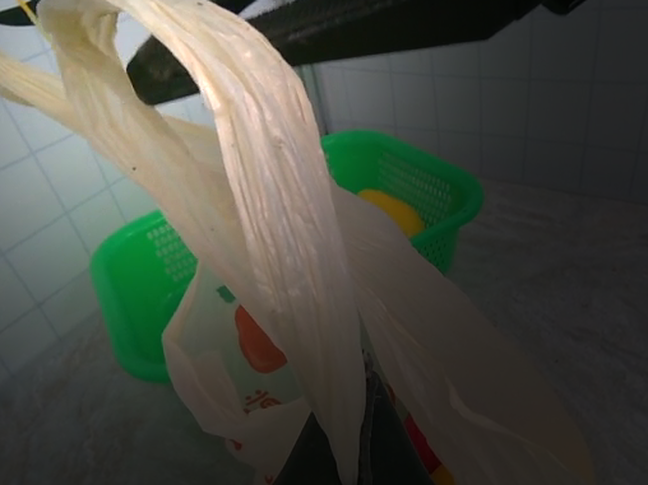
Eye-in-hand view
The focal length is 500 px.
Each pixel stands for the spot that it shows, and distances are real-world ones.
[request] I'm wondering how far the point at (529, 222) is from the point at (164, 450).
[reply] approximately 457 mm
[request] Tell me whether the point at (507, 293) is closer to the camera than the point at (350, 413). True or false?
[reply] false
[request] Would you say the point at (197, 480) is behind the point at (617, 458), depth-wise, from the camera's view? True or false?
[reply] true
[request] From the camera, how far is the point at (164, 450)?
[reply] approximately 443 mm
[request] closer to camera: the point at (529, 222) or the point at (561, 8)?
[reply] the point at (561, 8)
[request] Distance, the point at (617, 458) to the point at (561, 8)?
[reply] approximately 358 mm
